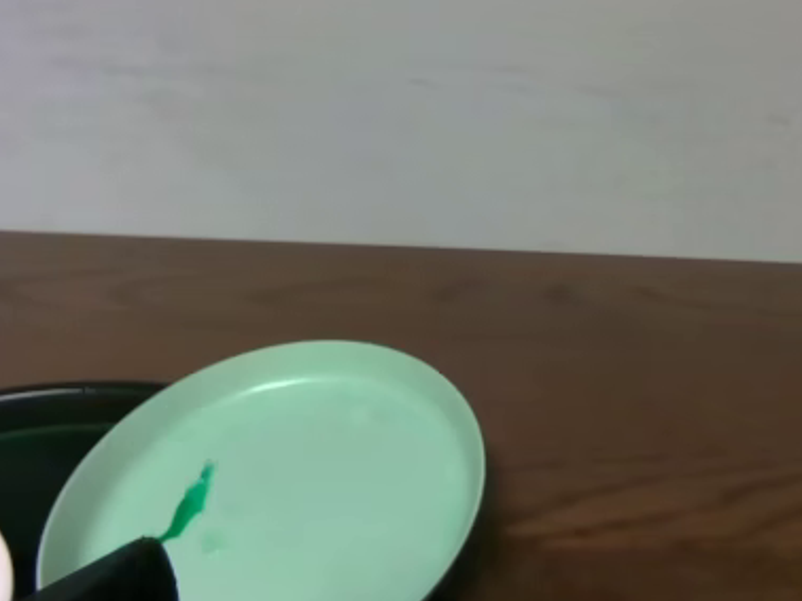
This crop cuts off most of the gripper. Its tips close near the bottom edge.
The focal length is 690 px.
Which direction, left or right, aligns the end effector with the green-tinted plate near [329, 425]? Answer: left
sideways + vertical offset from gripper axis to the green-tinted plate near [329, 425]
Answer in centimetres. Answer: left 8.6 / down 10.6
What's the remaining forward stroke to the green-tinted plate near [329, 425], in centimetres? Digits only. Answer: 22.1
